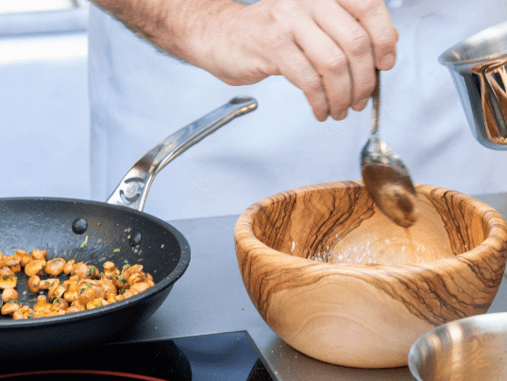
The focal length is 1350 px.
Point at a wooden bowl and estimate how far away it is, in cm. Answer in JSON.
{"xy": [367, 268], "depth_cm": 86.1}
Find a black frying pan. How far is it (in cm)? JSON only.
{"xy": [25, 232], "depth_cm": 109.0}
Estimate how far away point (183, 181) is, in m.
1.434
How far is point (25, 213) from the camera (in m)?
1.090
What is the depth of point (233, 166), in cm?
142.7
